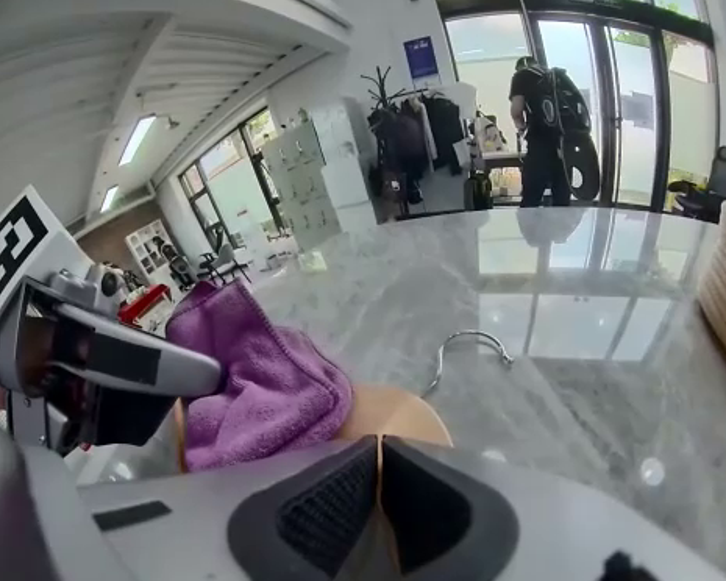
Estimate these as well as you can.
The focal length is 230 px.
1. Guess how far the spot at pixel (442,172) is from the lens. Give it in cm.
about 256.5 cm
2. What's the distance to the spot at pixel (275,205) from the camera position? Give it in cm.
about 416.0 cm
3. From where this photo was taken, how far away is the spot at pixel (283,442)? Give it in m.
about 0.109 m
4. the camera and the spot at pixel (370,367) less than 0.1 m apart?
nope
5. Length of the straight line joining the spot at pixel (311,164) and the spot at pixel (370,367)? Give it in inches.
about 123.0 in
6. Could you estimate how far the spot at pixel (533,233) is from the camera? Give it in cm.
about 29.7 cm
